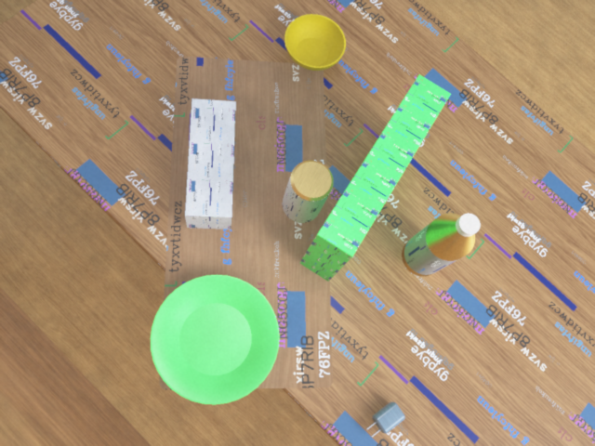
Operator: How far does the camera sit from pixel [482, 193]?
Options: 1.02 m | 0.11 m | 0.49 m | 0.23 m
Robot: 1.02 m
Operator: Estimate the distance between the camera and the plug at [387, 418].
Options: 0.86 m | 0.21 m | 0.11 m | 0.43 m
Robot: 0.86 m
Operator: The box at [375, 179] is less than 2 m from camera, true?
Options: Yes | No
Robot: Yes
